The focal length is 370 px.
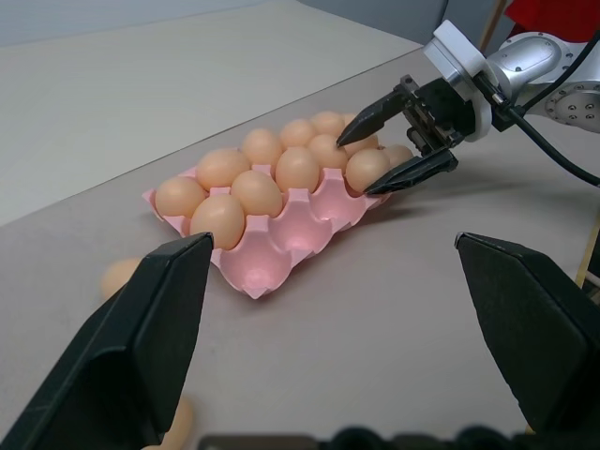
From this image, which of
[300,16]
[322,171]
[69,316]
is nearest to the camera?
[69,316]

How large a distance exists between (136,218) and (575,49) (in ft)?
1.266

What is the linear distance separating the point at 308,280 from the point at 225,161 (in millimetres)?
120

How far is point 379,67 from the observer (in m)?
0.632

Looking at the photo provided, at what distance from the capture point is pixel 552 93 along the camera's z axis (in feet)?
1.001

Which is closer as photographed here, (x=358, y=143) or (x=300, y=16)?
(x=358, y=143)

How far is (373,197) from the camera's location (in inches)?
12.51

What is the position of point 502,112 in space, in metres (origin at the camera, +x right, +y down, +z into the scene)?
(0.157, -0.090, 0.284)

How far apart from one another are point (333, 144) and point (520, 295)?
281mm

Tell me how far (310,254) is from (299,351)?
0.069 metres

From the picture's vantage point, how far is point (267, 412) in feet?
0.668

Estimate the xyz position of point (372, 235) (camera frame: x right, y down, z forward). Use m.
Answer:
(0.063, 0.007, 0.325)

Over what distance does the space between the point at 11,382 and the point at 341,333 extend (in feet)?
0.629

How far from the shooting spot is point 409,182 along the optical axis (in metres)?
0.312

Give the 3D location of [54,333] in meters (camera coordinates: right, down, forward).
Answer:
(-0.149, 0.064, 0.222)

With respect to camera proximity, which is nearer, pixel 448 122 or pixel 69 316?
pixel 69 316

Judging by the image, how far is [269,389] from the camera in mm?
213

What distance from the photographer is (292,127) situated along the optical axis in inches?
14.20

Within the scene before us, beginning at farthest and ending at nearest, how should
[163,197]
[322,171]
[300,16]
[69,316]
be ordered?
[300,16]
[322,171]
[163,197]
[69,316]

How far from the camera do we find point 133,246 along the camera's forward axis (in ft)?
0.931

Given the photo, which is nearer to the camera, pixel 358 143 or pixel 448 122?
pixel 448 122

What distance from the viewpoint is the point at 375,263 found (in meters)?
0.299
